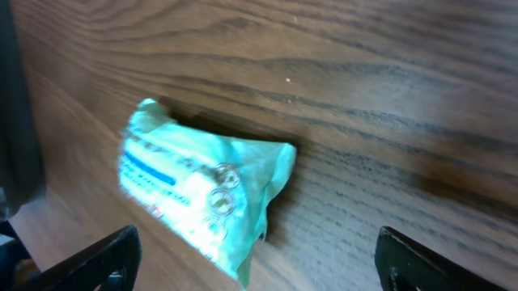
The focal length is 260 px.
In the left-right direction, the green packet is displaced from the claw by 2.4 cm left.
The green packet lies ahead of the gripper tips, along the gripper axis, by 3.5 cm.
